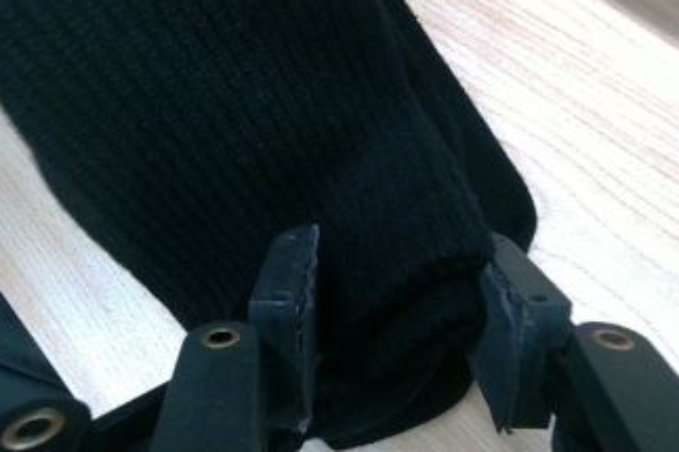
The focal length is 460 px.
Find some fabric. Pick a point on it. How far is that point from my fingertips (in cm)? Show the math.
Where the fingertips would meet: at (383, 268), depth ≈ 11.2 cm
Fabric: at (236, 110), depth ≈ 8.5 cm
Ahead = object depth − fingertip depth = 8.5 − 11.2 = -2.7 cm
Right of the fingertips ≈ -3.0 cm
Down from the fingertips ≈ -3.1 cm
Straight-line distance = √(ahead² + right² + down²) = √((-2.7)² + (-3.0)² + (-3.1)²) = 5.1 cm
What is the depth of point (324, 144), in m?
0.092
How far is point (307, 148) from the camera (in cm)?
9.1
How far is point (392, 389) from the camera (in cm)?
9.0
